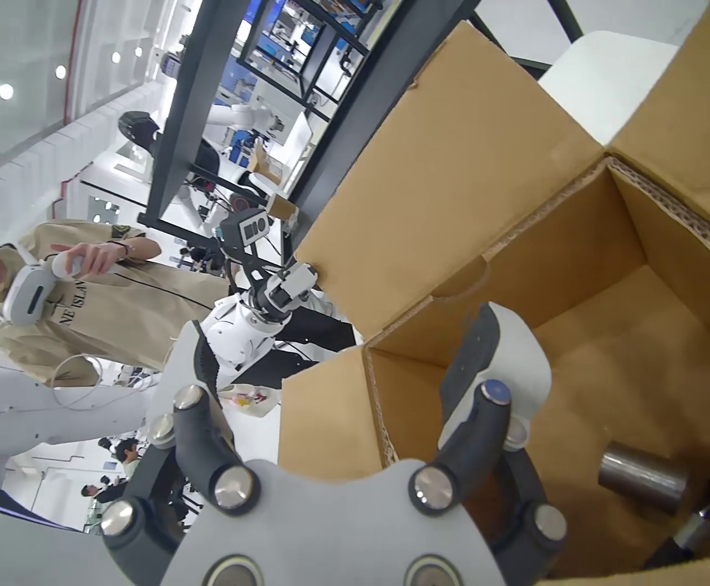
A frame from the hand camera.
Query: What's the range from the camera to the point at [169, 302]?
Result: around 72.9 cm
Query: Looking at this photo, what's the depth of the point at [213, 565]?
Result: around 4.7 cm
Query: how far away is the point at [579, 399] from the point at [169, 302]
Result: around 86.4 cm
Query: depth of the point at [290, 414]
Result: around 29.3 cm
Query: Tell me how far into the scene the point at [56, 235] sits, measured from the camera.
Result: around 63.2 cm
